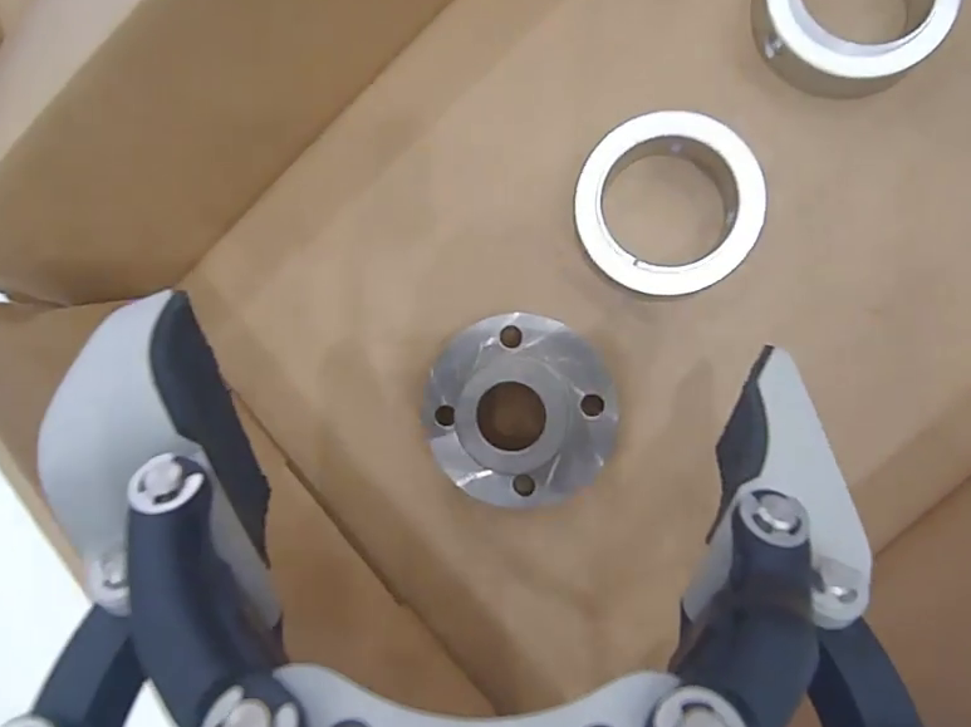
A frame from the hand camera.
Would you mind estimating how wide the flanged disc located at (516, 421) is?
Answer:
5.4cm.
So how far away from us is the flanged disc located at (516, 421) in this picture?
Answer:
17.5cm.
